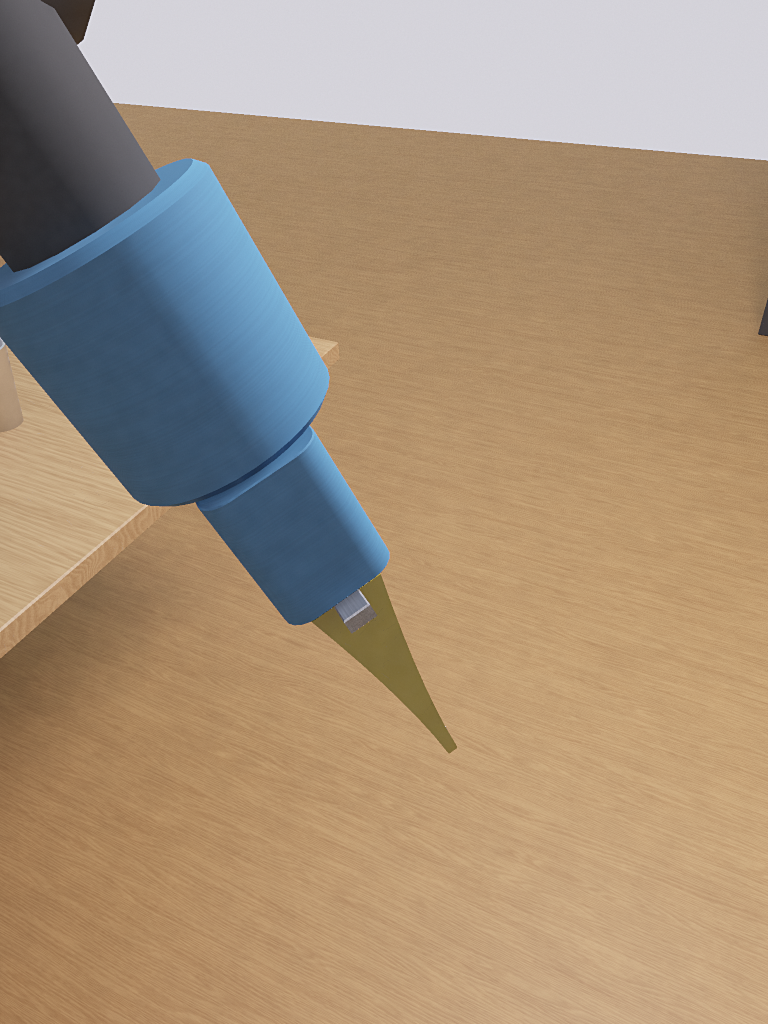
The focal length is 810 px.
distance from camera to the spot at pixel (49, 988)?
1.17 m
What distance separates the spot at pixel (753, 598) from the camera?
1.75 m
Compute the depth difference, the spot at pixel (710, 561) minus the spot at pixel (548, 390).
-0.63 m
